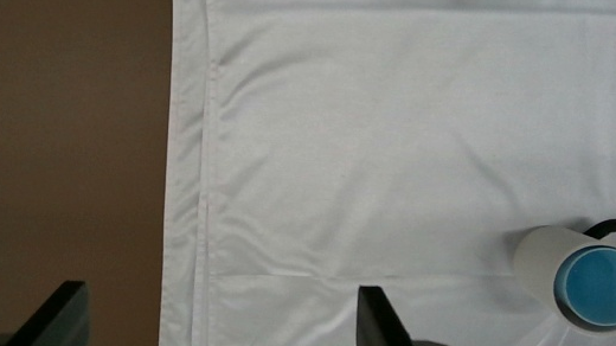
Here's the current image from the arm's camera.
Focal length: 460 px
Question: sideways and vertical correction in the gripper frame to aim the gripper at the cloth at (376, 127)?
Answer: The alignment correction needed for the cloth at (376, 127) in gripper coordinates is 155 mm to the right and 36 mm up.

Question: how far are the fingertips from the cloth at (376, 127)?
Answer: The distance separating the cloth from the fingertips is 412 mm.

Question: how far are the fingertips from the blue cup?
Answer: The distance separating the blue cup from the fingertips is 450 mm.

